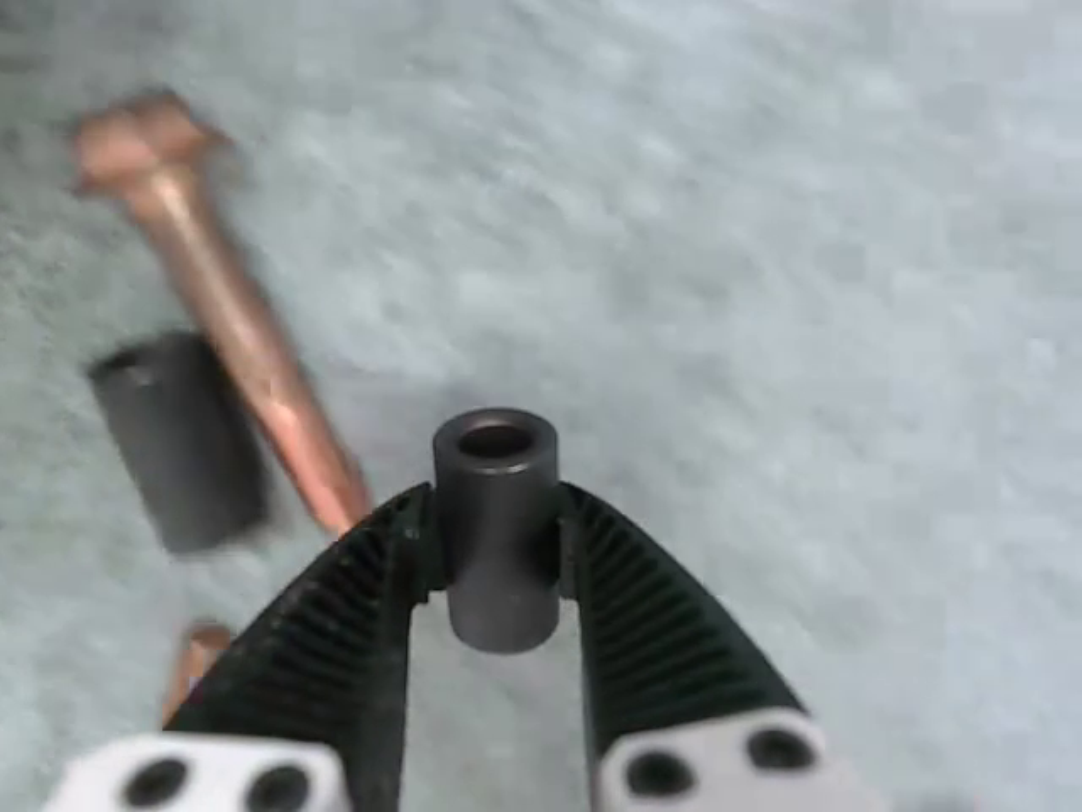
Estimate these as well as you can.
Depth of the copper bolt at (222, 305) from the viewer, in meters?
The camera is 0.117 m from the copper bolt at (222, 305).
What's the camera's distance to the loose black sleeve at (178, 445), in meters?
Depth: 0.121 m.
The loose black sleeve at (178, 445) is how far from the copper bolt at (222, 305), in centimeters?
About 2.3 cm.
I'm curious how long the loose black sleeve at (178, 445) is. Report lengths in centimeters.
I'd put the loose black sleeve at (178, 445) at 3.7 cm.
